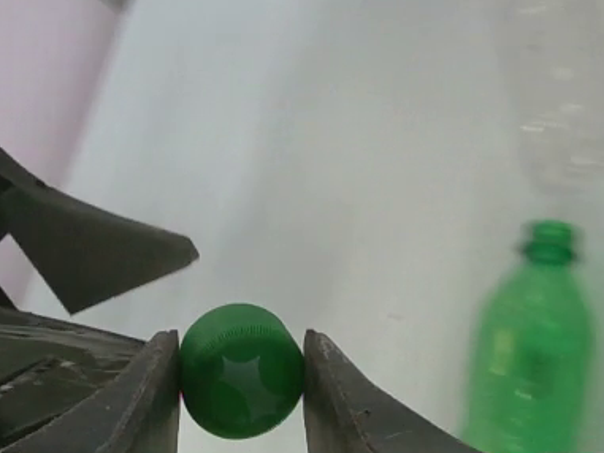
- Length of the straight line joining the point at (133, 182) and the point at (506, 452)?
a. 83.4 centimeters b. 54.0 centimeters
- b
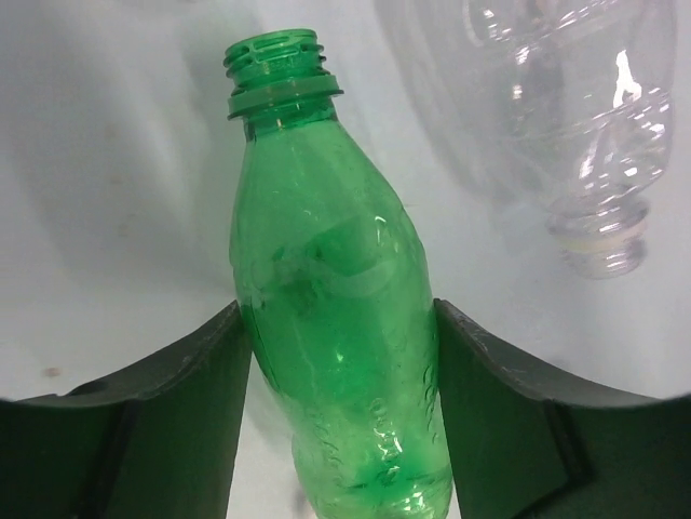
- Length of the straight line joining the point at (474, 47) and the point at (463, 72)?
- 1.0 centimeters
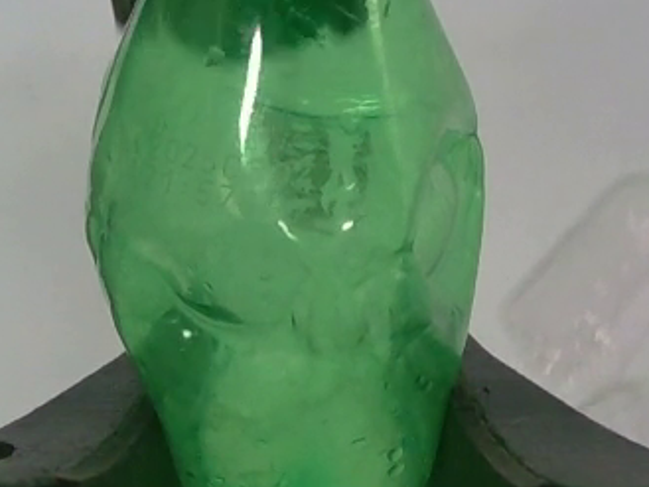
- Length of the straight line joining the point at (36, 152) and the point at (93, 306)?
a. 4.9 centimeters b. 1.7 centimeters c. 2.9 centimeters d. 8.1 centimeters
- d
